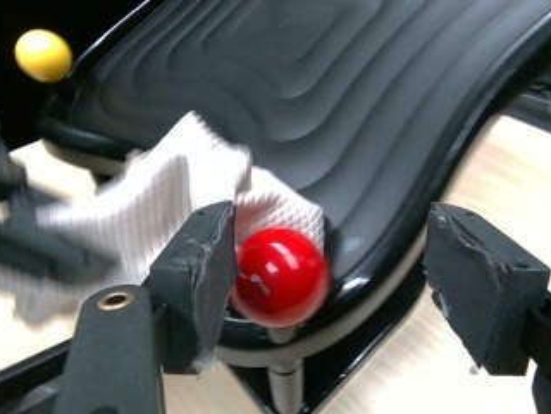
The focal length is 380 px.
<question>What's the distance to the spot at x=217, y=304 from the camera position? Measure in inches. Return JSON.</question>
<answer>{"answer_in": 3.2}</answer>
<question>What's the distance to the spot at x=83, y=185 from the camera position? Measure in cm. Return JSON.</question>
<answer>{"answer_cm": 37.4}</answer>
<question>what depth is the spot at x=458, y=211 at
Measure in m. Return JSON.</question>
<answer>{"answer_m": 0.090}</answer>
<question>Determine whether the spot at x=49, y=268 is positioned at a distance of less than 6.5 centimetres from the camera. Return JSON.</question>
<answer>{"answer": false}</answer>
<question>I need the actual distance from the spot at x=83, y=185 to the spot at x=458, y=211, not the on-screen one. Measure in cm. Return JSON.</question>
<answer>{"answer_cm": 36.7}</answer>
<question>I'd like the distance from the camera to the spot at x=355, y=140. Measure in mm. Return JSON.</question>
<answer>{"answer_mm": 166}</answer>
